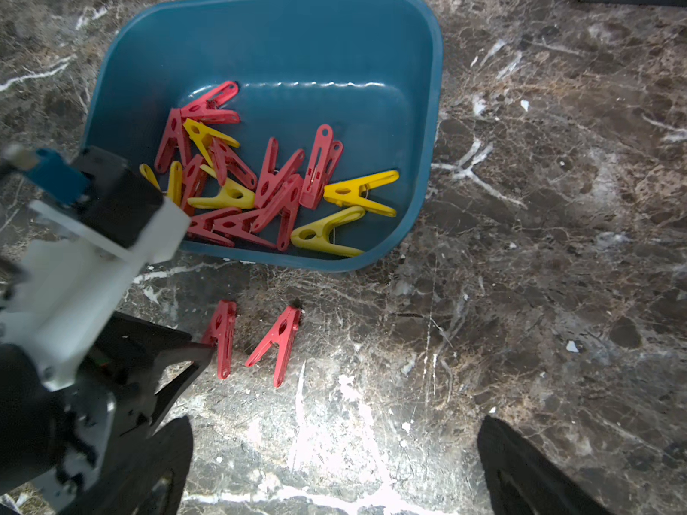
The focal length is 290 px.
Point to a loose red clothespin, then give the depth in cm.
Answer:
(222,339), 22.1 cm

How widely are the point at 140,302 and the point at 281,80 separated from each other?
0.22 meters

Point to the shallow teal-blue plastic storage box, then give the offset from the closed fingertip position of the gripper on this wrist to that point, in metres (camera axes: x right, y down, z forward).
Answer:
[433,89], offset (0.051, -0.137, 0.066)

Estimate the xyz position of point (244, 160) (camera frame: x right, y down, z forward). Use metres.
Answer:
(-0.087, -0.078, 0.251)

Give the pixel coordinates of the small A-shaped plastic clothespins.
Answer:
(274, 191)

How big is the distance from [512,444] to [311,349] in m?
0.16

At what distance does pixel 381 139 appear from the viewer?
0.751ft

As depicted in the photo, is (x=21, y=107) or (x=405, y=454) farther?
(x=21, y=107)

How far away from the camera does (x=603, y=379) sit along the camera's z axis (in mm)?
181

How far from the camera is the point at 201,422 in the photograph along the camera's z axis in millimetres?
225

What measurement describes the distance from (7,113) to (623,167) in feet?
1.97

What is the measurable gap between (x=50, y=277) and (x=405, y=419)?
20.9 centimetres

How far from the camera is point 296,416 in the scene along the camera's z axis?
0.21m

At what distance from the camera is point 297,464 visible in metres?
0.21

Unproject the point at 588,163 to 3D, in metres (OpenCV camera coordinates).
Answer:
(0.164, -0.058, 0.201)

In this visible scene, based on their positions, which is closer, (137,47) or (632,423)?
(632,423)

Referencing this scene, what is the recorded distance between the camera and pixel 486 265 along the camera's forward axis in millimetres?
203

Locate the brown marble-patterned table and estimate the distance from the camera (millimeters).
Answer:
(594, 267), 191 millimeters

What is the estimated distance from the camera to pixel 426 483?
0.19 m

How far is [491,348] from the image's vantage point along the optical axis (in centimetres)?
19.5

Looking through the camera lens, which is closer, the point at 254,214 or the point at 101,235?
the point at 101,235
